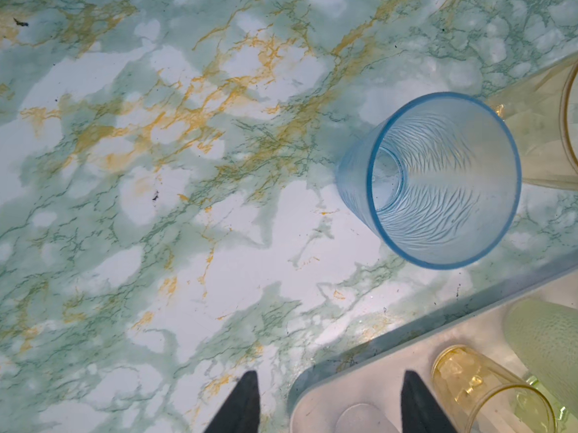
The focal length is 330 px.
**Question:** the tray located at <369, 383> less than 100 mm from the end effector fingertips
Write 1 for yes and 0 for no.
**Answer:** 0

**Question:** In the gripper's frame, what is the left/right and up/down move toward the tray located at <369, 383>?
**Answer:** 41 mm to the right, then 195 mm down

